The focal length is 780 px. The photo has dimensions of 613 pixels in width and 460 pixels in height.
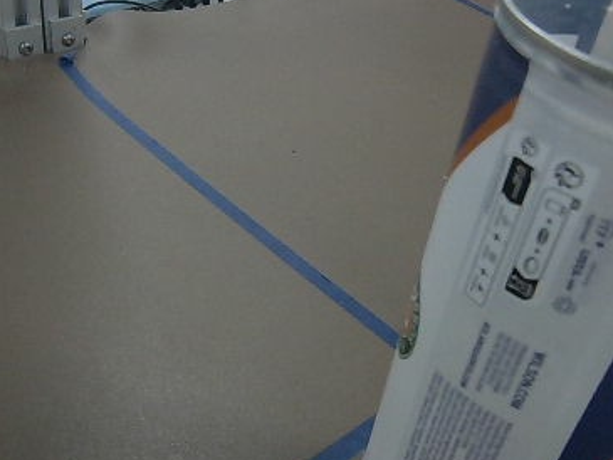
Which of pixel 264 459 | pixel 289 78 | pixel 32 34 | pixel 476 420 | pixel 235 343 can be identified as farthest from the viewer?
pixel 289 78

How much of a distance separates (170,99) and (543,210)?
41.1 cm

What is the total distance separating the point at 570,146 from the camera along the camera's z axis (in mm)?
152

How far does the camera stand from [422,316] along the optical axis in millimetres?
208

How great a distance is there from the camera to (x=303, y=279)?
40.8cm

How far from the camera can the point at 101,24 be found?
60.9 centimetres

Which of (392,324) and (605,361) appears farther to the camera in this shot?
(392,324)

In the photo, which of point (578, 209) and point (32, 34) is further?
point (32, 34)

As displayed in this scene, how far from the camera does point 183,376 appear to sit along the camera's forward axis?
0.347 metres

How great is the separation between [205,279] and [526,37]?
0.887 ft

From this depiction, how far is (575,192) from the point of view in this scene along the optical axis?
155 mm

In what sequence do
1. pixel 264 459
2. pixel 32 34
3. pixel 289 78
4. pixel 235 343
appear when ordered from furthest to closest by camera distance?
pixel 289 78 → pixel 32 34 → pixel 235 343 → pixel 264 459

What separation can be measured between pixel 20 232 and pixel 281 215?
0.143 metres

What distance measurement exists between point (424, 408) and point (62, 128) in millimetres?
352

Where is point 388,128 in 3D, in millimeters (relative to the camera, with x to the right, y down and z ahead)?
(57, -71, 546)

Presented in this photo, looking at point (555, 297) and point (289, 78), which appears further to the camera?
point (289, 78)

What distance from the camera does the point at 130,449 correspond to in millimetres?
313

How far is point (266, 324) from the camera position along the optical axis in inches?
14.92

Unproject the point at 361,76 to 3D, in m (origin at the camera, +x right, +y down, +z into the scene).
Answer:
(0.043, -0.118, 0.603)

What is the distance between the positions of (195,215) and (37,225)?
85 mm

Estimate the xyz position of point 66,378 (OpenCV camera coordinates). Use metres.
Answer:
(-0.105, 0.065, 0.337)

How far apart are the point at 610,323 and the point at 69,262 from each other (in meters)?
0.293

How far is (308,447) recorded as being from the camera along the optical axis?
1.067ft
